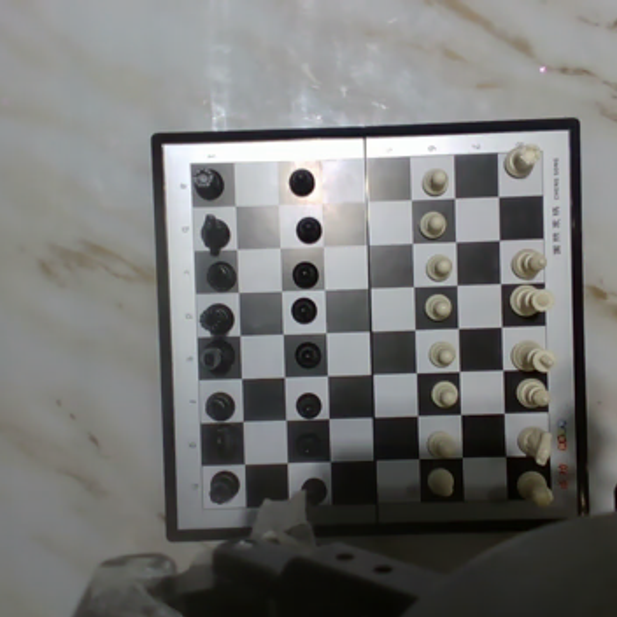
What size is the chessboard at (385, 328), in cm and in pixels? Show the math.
Physical size: about 21.8 cm
Opposite edges: (161, 337), (581, 322)
Size in pixels = sqrt((581 - 161)^2 + (337 - 322)^2) = 420 px
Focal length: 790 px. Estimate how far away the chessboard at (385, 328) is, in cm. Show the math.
Distance from the camera = focal length * physical size / size in pixels = 790 * 21.8 / 420 = 41.0 cm
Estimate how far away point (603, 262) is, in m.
0.42
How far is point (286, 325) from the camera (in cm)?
40.9
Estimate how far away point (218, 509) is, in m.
0.41
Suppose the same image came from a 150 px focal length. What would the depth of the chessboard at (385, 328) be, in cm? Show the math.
Distance from the camera = focal length * physical size / size in pixels = 150 * 21.8 / 420 = 7.8 cm
